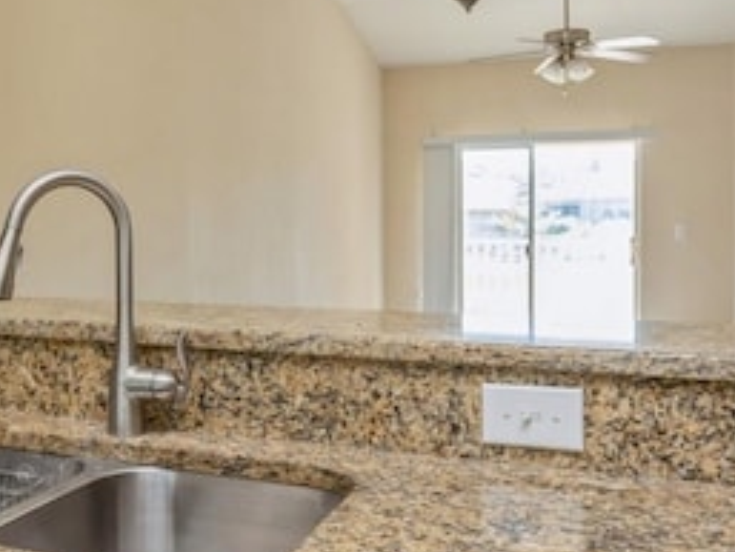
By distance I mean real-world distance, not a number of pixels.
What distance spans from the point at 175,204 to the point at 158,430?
7.52ft

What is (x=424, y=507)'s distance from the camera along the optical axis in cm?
106

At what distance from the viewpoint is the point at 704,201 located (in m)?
7.58

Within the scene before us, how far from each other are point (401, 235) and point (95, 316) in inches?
261

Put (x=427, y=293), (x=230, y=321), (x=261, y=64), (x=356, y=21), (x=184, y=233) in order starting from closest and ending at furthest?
(x=230, y=321) → (x=184, y=233) → (x=261, y=64) → (x=356, y=21) → (x=427, y=293)

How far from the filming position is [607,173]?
788 centimetres

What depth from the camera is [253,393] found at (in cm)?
135

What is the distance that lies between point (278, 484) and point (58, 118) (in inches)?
72.9

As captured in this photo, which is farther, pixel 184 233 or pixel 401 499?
pixel 184 233

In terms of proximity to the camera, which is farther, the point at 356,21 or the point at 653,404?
the point at 356,21

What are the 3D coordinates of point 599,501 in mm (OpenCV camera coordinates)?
(254, 255, 1108)

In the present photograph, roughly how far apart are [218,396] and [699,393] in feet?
2.11

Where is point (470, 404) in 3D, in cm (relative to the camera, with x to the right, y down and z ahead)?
(13, 17, 127)

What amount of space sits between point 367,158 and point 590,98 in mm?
1863

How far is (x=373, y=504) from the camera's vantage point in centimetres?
106

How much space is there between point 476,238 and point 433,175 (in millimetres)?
664

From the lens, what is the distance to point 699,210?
760 centimetres

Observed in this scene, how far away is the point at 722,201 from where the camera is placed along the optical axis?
24.8 ft

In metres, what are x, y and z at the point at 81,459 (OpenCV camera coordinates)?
(-0.42, 0.27, 1.29)

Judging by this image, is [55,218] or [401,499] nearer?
[401,499]

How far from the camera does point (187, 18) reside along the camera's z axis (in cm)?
366

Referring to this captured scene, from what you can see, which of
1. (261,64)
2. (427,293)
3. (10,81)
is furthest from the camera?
(427,293)

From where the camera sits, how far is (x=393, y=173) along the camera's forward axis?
8141 mm
